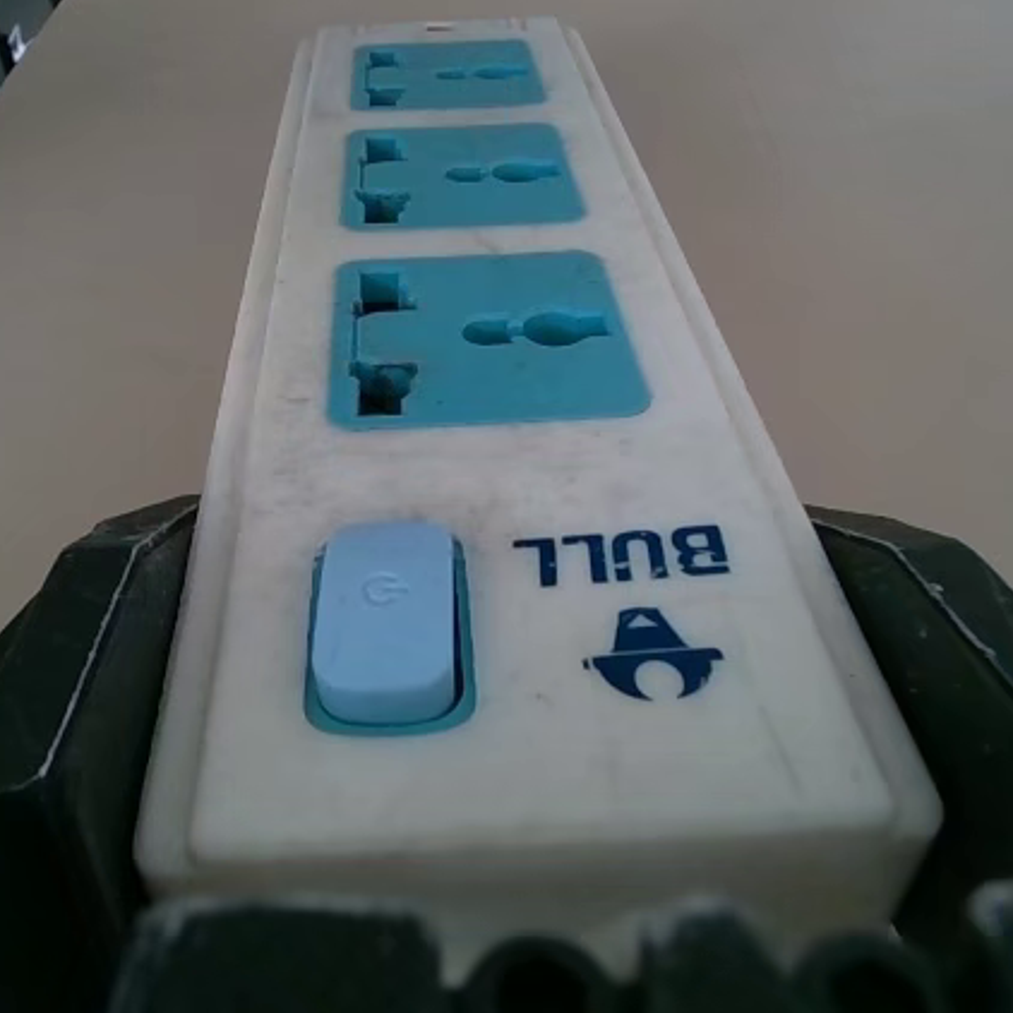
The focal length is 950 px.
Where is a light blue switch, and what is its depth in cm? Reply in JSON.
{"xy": [382, 639], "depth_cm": 7.1}
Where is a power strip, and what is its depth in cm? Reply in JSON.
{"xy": [526, 670], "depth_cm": 7.3}
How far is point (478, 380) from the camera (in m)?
0.100
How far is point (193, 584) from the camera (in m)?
0.080
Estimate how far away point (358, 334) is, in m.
0.106
